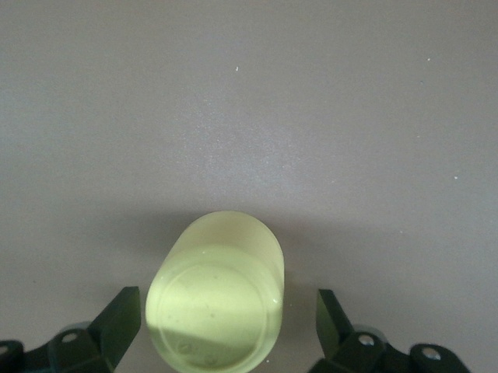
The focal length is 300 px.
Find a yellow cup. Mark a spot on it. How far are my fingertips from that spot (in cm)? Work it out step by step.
Where the fingertips would meet: at (231, 297), depth ≈ 16.4 cm
Yellow cup: at (215, 297), depth ≈ 11.6 cm
Forward = object depth - fingertip depth = 11.6 - 16.4 = -4.8 cm
Right of the fingertips ≈ -0.3 cm
Down from the fingertips ≈ -1.7 cm
Total distance = sqrt(forward^2 + right^2 + down^2) = sqrt((-4.8)^2 + (-0.3)^2 + (-1.7)^2) = 5.1 cm
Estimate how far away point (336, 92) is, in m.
0.203
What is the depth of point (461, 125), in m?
0.202
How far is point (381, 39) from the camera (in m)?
0.204
